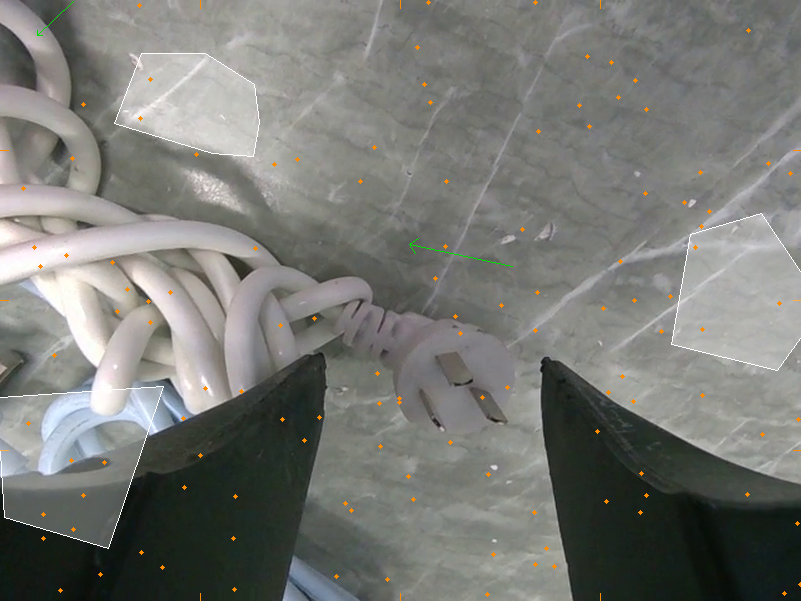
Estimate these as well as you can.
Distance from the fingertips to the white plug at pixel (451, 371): 0.6cm.
